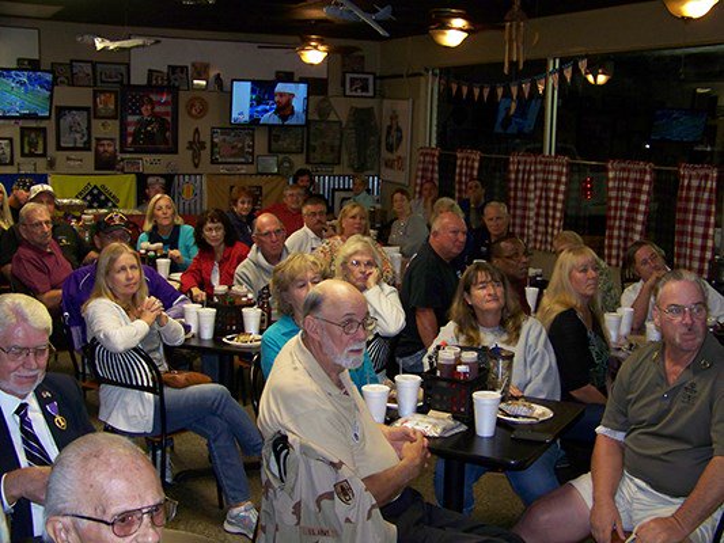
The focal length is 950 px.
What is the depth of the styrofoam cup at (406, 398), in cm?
375.8
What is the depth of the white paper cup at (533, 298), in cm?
593.8
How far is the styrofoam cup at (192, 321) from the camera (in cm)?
531.6
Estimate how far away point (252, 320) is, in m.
5.312
